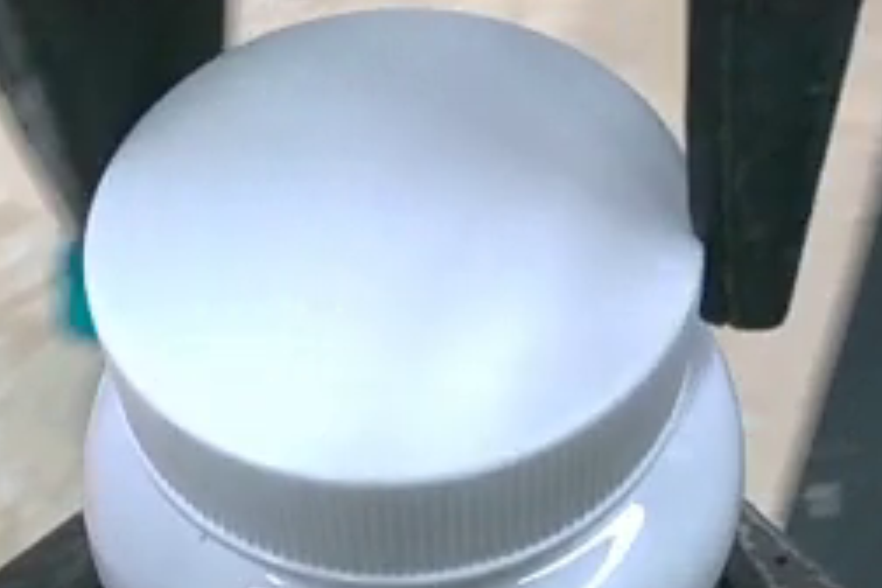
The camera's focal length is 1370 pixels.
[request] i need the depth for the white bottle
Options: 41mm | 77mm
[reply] 77mm
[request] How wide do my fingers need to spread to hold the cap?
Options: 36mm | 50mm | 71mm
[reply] 36mm
